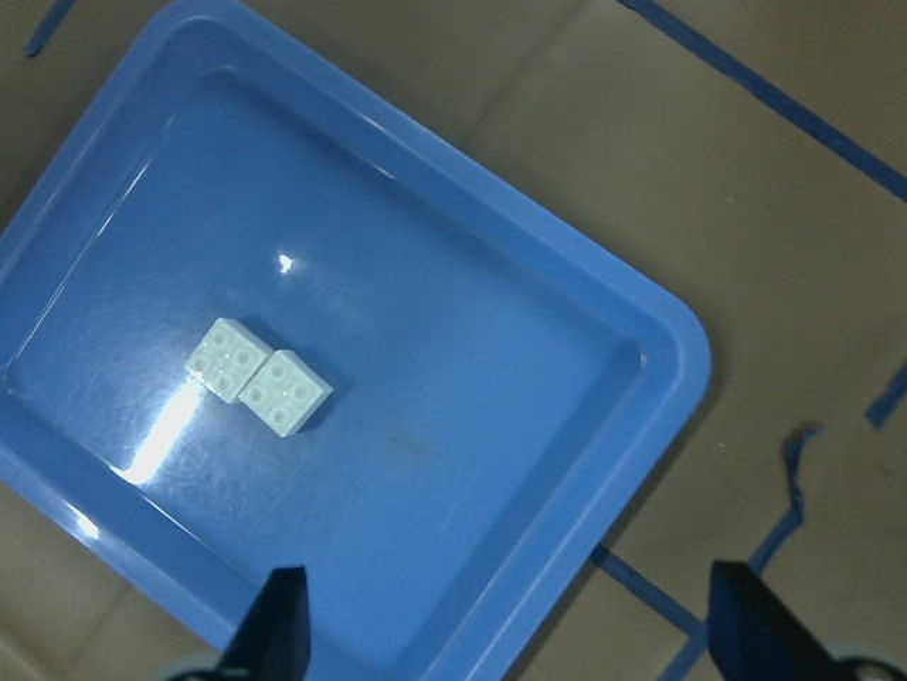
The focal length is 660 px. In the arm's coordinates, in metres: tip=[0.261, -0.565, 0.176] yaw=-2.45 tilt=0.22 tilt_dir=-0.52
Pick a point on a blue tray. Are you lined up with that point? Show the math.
Blue tray: at (515, 375)
Where the gripper would land: (510, 486)
Offset right in the picture ≈ 0.005 m
Offset up in the picture ≈ 0.057 m
Picture right, in the arm's axes = (cos(yaw), sin(yaw)) = (cos(-2.45), sin(-2.45)) = (-0.770, -0.638)
Picture up, in the arm's axes = (-sin(yaw), cos(yaw)) = (0.638, -0.770)
Move = offset right · picture right + offset up · picture up = 0.005 · (-0.770, -0.638) + 0.057 · (0.638, -0.770) = (0.033, -0.047) m
Target = tip + move = (0.261, -0.565) + (0.033, -0.047) = (0.294, -0.612) m
Distance to move = √(0.033² + (-0.047)²) = 0.057 m
Lined up (within 0.02 m)? 0.057 ≥ 0.02, so no
